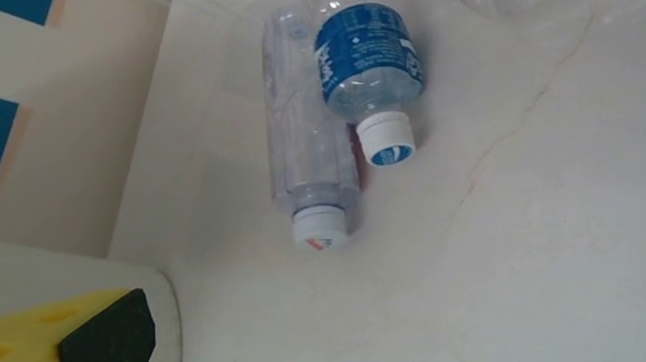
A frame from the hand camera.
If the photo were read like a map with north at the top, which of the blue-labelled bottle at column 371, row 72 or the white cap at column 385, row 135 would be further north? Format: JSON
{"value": "the blue-labelled bottle"}

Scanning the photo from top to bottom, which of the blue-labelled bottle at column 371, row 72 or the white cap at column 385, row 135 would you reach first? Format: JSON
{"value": "the blue-labelled bottle"}

